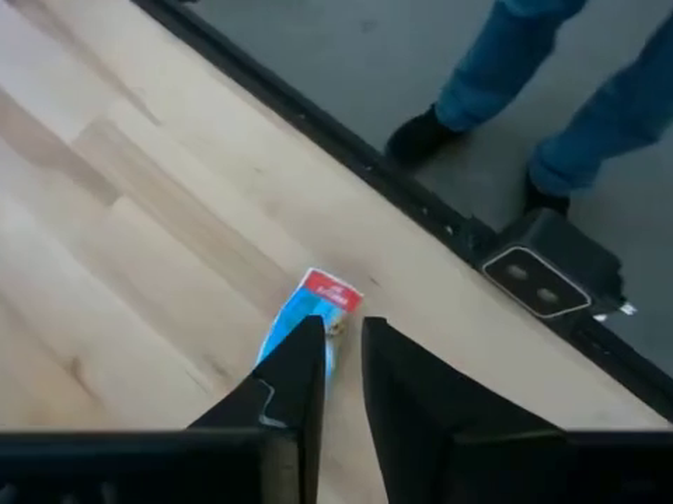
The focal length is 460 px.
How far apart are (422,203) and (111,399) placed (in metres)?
0.201

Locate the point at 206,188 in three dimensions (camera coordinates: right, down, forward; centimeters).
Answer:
(-7.5, -3.7, 25.8)

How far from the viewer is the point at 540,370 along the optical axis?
0.251 meters

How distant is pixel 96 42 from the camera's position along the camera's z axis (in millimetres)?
274

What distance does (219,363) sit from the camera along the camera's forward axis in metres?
0.235

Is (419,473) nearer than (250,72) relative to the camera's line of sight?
Yes

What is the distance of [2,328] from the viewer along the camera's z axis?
0.746ft

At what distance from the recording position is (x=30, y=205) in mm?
245

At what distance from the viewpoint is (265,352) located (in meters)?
0.226

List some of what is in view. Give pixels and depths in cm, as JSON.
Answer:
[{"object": "black frame rail", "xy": [438, 210], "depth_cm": 26.8}, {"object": "blue granola bar", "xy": [323, 300], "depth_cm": 23.1}]

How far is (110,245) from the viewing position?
0.244 metres

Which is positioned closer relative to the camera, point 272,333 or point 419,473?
point 419,473

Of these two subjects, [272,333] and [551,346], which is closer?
[272,333]

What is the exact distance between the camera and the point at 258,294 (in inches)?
9.66

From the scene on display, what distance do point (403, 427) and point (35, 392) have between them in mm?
226

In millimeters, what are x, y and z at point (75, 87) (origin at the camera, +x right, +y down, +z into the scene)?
(-160, -101, 265)

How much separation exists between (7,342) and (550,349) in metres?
0.292

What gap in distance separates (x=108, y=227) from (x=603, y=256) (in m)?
0.251
